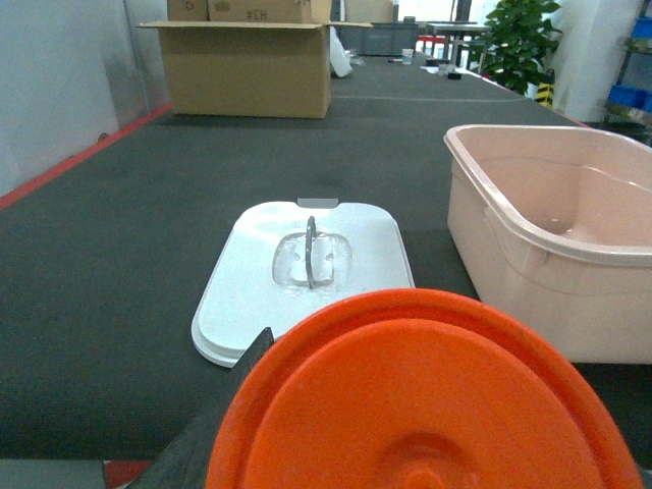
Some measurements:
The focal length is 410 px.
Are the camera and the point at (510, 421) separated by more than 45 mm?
yes
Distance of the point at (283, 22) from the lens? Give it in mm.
1106
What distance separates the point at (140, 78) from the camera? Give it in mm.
1213
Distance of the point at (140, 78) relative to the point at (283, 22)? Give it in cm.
46.5
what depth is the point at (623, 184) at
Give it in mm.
496
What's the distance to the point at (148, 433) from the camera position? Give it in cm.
33.2
